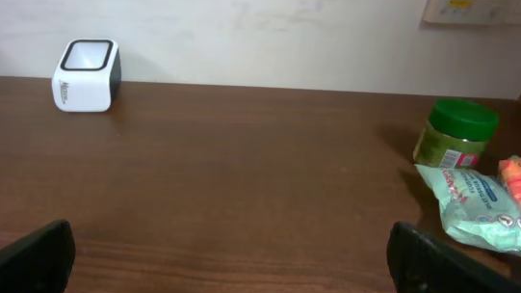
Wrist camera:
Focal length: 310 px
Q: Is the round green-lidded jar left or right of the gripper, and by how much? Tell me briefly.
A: It's 26.3 cm right.
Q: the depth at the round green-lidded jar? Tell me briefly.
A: About 34.9 cm from the camera.
